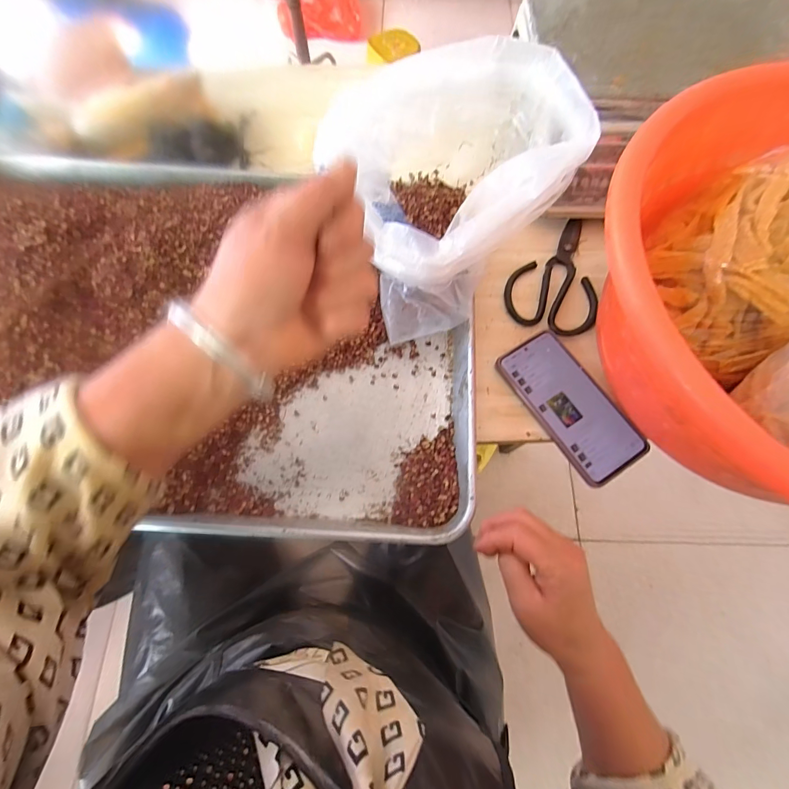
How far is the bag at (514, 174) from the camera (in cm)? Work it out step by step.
Edges: (364, 220), (598, 121)
Actual size across the line of sight ≈ 25.4 cm
Apparent size = √((598 − 364)² + (220 − 121)²) = 254 px
Focal length ≈ 390 px
Distance = focal length × actual size / apparent size = 390 × 25.4 / 254 = 39.0 cm
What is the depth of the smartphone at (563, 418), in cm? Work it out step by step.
Edges: (522, 343), (624, 470)
Actual size across the line of sight ≈ 17.0 cm
Apparent size = √((624 − 522)² + (470 − 343)²) = 163 px
Distance = focal length × actual size / apparent size = 390 × 17.0 / 163 = 40.7 cm
